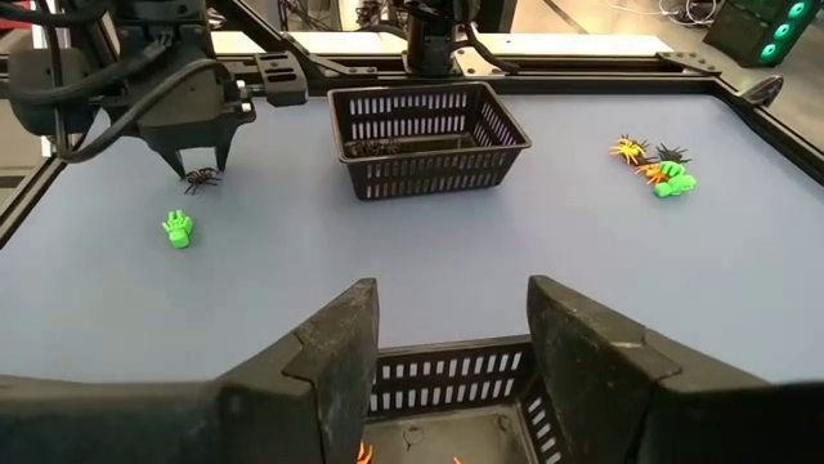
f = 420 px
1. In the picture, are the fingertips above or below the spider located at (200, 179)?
Below.
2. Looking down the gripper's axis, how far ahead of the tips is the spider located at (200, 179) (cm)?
26.1 centimetres.
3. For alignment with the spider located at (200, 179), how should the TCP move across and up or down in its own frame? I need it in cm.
Left 19.5 centimetres; down 3.0 centimetres.
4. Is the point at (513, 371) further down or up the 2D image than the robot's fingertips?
Down.
